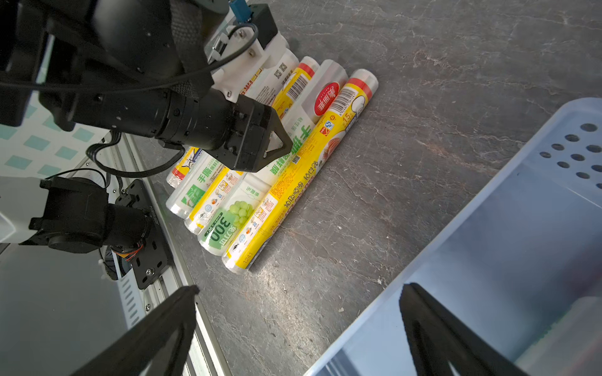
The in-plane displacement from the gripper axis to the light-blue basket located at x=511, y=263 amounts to 0.212 m to the right and 0.072 m down.
